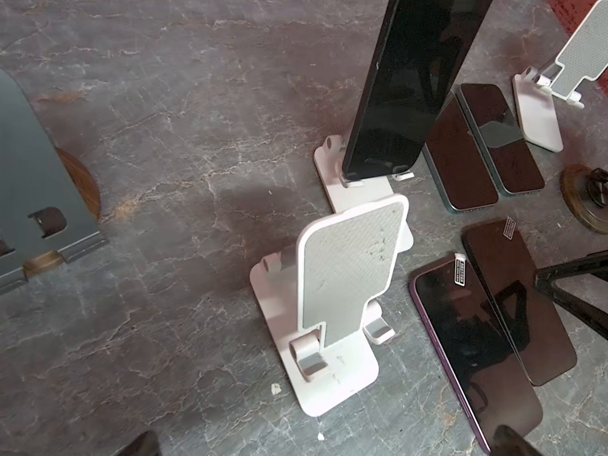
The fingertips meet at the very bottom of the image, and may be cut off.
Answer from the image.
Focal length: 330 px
Is the phone on the gripper's right or left side?
Right.

Hey, is the empty white stand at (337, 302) within 70 mm of your fingertips right now? (yes/no)
No.

how far is the phone off the gripper line vertically in the hand cam
94 mm up.

